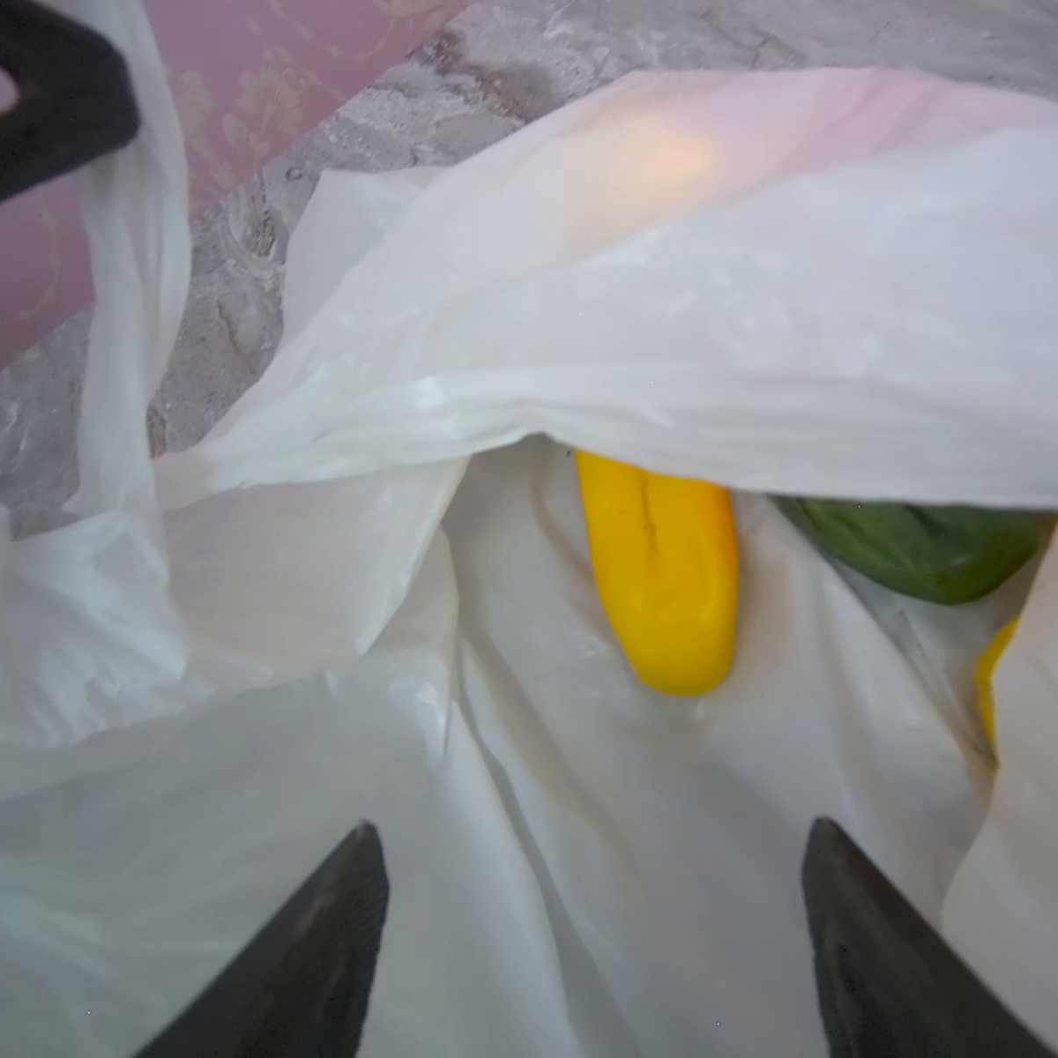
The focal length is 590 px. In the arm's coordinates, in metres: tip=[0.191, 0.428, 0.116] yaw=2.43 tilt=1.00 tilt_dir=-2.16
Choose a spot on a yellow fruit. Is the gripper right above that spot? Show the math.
Yellow fruit: pixel (658, 523)
Spot straight below the gripper: (643, 867)
Offset right in the image ≈ 0.014 m
Offset up in the image ≈ 0.087 m
Image right, in the arm's axes = (cos(yaw), sin(yaw)) = (cos(2.43), sin(2.43)) = (-0.757, 0.653)
Image up, in the arm's axes = (-sin(yaw), cos(yaw)) = (-0.653, -0.757)
Move = offset right × image right + offset up × image up = 0.014 × (-0.757, 0.653) + 0.087 × (-0.653, -0.757) = (-0.067, -0.057) m
Target = tip + move = (0.191, 0.428) + (-0.067, -0.057) = (0.124, 0.371) m
Distance to move = √((-0.067)² + (-0.057)²) = 0.088 m
Lined up (within 0.02 m)? 0.088 ≥ 0.02, so no
